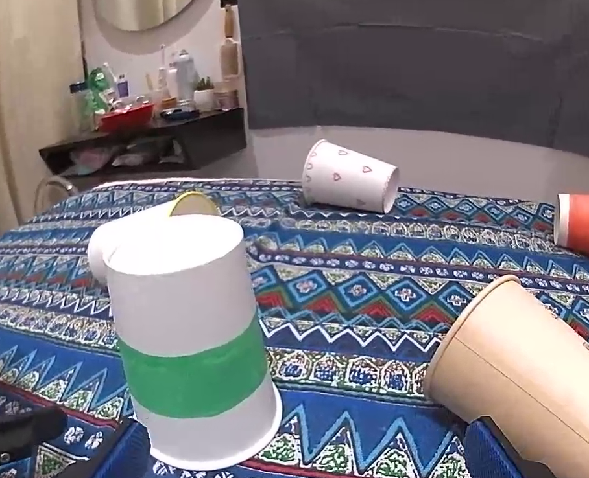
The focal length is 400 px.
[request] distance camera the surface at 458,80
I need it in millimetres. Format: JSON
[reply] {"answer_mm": 945}
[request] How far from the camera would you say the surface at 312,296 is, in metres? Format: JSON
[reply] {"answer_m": 0.271}
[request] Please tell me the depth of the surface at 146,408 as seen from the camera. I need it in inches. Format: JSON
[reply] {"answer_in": 5.5}
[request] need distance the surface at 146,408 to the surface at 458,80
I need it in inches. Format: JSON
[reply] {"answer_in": 42.0}
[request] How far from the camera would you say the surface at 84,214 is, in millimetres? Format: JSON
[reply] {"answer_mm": 498}
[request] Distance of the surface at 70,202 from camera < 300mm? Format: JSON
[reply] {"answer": false}
